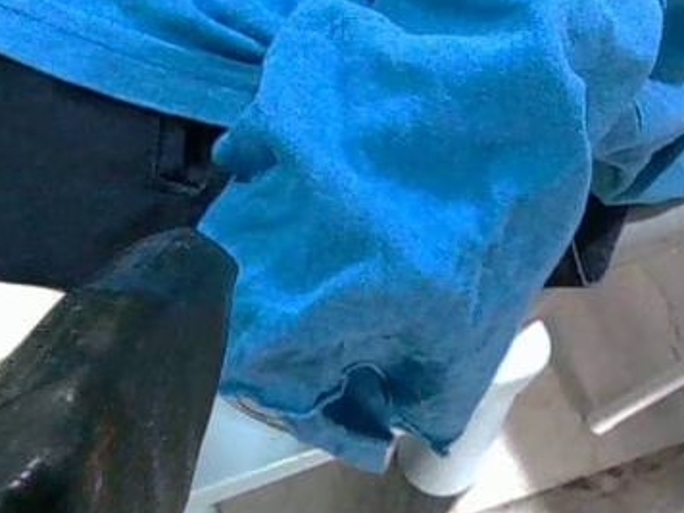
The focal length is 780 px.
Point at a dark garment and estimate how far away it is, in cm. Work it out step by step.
Location: (81, 173)
Endpoints: (30, 283), (93, 93)
Apparent size = √((93 − 30)² + (283 − 93)²) = 200 px
Actual size ≈ 4.5 cm
Depth = focal length × actual size ÷ apparent size = 780 × 4.5 ÷ 200 = 17.6 cm
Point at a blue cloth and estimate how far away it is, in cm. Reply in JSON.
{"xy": [452, 16], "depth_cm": 15.0}
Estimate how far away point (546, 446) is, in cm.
77.6
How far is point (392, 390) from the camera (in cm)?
17.8
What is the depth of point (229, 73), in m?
0.170
